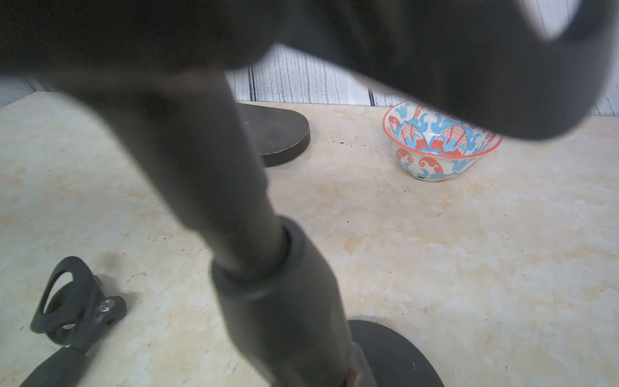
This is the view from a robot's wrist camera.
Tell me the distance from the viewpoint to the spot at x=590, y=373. About 14.6 cm.
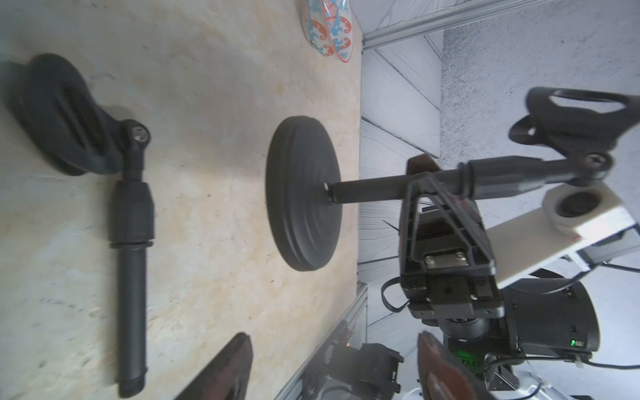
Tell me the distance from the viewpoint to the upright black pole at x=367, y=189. About 16.3 cm.
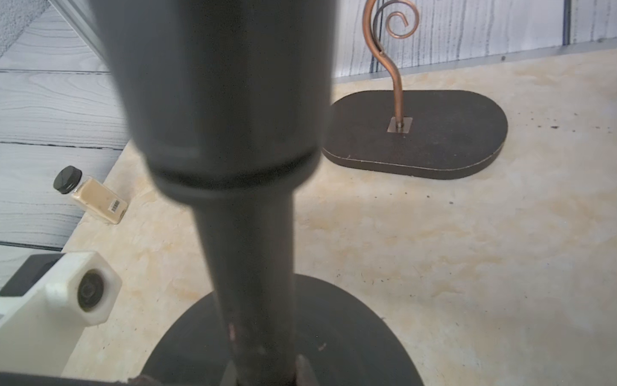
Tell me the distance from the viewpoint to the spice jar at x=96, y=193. About 42.1 cm.
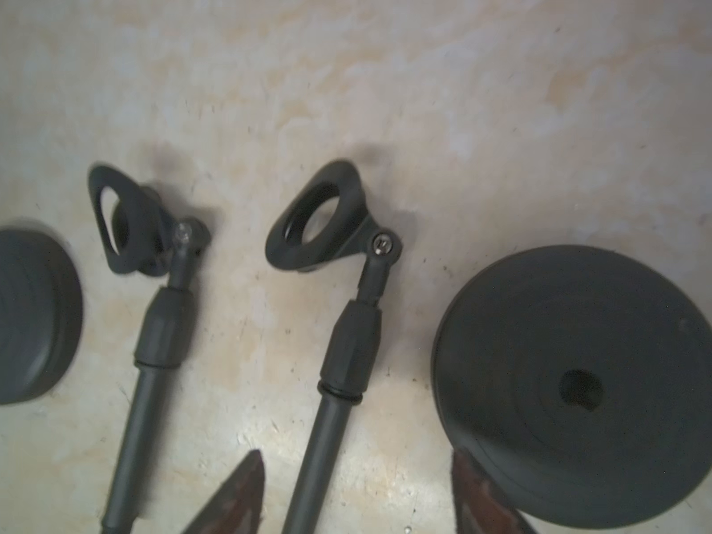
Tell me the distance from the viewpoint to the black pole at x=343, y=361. About 13.9 cm.
